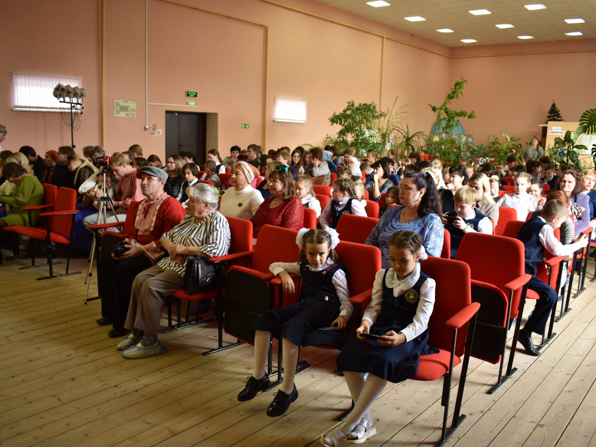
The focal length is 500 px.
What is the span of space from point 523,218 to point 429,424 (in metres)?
3.08

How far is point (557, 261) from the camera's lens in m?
3.51

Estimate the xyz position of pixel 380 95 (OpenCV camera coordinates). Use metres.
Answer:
(2.42, -3.75, 14.75)

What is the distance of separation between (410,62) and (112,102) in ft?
32.5

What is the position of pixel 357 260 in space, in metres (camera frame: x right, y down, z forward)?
(0.35, 0.22, 2.97)

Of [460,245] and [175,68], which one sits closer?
[460,245]

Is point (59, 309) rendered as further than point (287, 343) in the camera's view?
Yes

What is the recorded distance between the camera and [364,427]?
8.28ft

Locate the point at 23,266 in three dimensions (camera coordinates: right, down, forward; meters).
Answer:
(-2.98, 0.46, 5.50)

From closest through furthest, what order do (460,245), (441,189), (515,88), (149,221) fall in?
(460,245)
(149,221)
(441,189)
(515,88)

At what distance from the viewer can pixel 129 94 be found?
939 centimetres

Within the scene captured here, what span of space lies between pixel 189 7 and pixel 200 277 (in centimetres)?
819

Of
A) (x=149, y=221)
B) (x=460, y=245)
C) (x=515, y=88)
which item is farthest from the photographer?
(x=515, y=88)

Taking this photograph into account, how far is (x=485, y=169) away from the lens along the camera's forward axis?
7.81 m

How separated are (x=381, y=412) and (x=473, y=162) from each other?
8.91 meters

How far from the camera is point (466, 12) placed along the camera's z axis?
12.8 m

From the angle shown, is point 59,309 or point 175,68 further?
point 175,68

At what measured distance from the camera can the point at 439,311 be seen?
262 centimetres

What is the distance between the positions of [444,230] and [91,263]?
9.89 feet

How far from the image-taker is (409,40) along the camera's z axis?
15.5 meters

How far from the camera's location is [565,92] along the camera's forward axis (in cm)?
1575

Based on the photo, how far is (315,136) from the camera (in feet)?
43.5

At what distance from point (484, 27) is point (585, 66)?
371 centimetres
